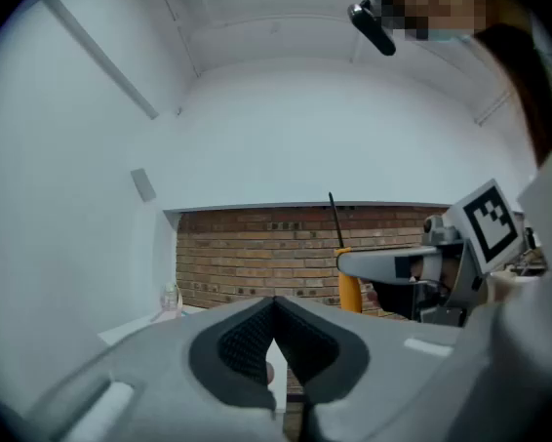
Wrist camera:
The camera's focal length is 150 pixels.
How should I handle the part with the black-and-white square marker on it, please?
Gently, without scratching or covering the marker
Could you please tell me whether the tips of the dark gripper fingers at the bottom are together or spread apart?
Together
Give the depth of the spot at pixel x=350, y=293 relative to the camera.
164 mm
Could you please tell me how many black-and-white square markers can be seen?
One
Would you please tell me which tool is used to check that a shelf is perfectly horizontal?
A spirit level
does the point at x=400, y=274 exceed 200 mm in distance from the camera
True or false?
false
